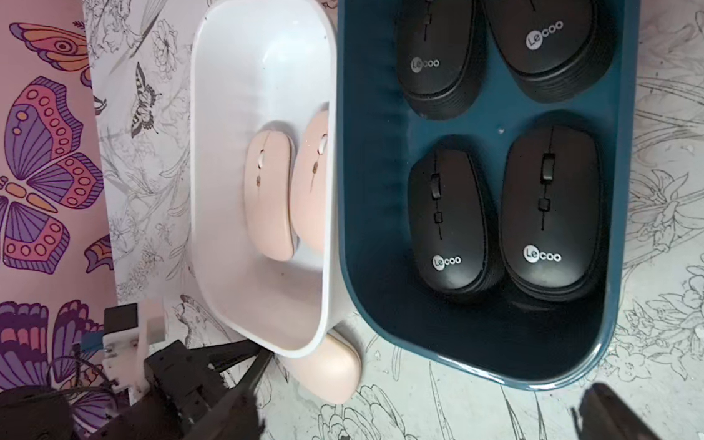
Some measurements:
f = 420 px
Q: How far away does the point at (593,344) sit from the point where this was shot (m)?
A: 0.182 m
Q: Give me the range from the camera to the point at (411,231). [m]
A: 0.287 m
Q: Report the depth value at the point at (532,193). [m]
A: 0.225 m
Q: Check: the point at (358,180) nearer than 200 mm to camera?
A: Nope
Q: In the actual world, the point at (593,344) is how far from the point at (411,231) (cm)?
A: 13.3 cm
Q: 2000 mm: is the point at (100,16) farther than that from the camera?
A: Nope
